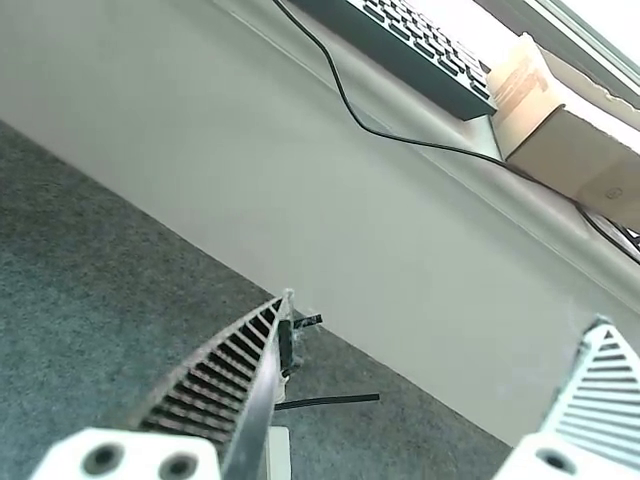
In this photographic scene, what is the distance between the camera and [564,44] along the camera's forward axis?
45.0 centimetres

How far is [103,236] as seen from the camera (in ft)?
1.402

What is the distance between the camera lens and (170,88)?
0.366 meters

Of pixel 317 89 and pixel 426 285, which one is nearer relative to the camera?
pixel 317 89

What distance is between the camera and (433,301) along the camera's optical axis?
42.4 cm

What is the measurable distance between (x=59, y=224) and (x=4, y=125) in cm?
13.0

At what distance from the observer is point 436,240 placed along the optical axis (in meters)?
0.377

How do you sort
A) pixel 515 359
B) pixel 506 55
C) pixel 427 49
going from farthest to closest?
1. pixel 515 359
2. pixel 506 55
3. pixel 427 49

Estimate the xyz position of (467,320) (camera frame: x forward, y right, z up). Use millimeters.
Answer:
(425, 139, -76)

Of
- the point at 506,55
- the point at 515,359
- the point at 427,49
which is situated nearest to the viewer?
the point at 427,49

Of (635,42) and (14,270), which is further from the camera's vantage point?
(635,42)

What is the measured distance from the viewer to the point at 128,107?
392mm

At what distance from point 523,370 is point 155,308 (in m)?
0.356

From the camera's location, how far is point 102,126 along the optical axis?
0.415m

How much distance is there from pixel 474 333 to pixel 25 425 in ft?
1.221

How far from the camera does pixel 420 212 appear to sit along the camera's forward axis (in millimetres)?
364

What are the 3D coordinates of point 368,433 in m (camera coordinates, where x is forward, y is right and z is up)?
(0.444, 0.048, -0.190)

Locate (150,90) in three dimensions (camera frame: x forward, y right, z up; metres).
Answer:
(0.374, -0.139, 0.123)

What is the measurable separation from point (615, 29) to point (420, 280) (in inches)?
12.84

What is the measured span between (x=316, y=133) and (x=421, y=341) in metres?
0.243

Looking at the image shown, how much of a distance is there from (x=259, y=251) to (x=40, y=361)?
0.203m

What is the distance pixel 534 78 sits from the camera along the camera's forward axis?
0.997 ft
